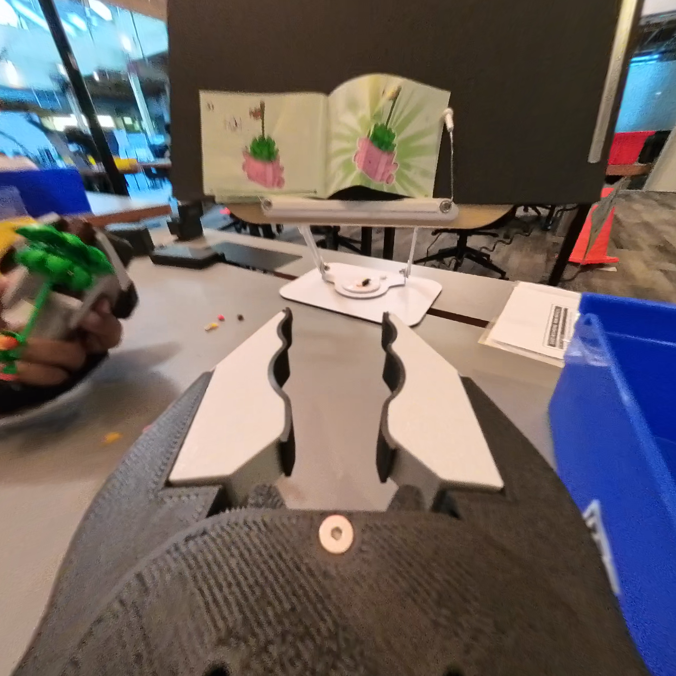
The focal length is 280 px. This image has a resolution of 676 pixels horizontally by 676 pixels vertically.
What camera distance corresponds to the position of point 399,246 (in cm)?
288.8

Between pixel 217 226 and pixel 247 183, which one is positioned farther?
pixel 217 226

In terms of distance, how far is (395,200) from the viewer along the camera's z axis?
0.950 feet

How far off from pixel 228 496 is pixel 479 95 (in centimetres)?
37.3

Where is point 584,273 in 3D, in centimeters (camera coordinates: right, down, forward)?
(191.1, -49.8, 219.7)

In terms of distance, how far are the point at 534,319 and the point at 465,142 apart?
23.1 cm

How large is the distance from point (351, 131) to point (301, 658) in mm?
348

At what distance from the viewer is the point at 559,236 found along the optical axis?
119.27 inches

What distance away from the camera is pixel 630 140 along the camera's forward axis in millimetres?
1193

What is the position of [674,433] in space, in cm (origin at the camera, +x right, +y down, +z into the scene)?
(24.6, 7.0, 20.7)

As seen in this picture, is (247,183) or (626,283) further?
(626,283)

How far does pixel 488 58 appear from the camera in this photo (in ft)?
0.863

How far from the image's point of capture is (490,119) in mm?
272

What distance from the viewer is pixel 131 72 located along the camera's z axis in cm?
453.8

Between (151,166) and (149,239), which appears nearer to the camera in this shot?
(149,239)

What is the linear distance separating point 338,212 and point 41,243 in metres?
0.238

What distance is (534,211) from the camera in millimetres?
3710
